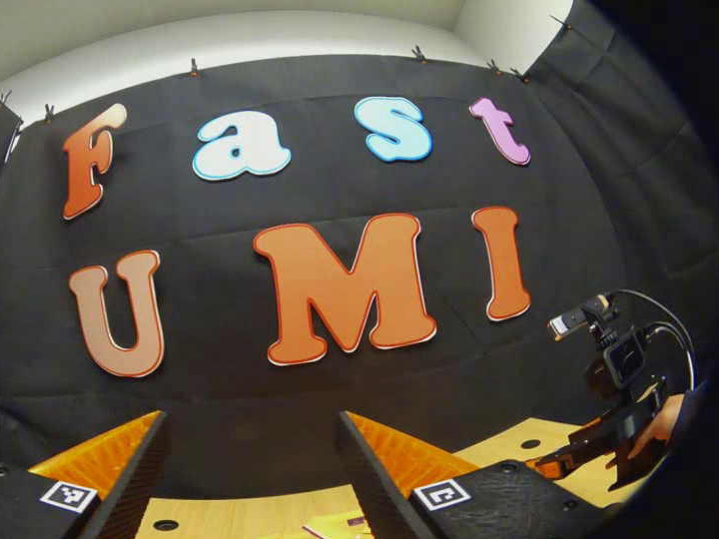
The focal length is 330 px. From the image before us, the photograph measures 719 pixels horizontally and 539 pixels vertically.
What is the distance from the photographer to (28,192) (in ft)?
1.86

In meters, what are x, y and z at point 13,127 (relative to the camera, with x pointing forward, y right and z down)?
(0.644, -1.457, -0.810)

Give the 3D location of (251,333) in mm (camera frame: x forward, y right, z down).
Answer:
(621, -220, 154)

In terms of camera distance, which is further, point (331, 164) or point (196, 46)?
point (196, 46)

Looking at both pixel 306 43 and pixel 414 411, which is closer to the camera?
pixel 414 411

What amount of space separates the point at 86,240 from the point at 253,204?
0.47m

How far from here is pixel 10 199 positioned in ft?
1.72

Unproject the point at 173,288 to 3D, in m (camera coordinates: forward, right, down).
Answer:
(0.593, -0.392, 0.047)

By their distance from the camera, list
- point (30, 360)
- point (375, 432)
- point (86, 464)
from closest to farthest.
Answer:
point (86, 464) < point (375, 432) < point (30, 360)

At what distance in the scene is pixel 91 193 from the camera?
2.158 feet

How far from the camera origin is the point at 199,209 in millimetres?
675

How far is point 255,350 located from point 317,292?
19.0cm

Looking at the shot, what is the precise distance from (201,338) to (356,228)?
1.428 feet

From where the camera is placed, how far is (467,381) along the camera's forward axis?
740mm

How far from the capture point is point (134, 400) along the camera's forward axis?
1.709ft

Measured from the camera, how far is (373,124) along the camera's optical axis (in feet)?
2.74

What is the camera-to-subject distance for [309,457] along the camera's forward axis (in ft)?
2.02

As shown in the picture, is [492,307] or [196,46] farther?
[196,46]

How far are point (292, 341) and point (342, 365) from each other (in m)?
0.13

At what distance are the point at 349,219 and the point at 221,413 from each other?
1.848 ft

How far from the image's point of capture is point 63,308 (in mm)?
526

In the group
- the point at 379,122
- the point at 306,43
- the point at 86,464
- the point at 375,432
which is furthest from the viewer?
the point at 306,43

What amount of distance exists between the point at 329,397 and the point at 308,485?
0.906 feet
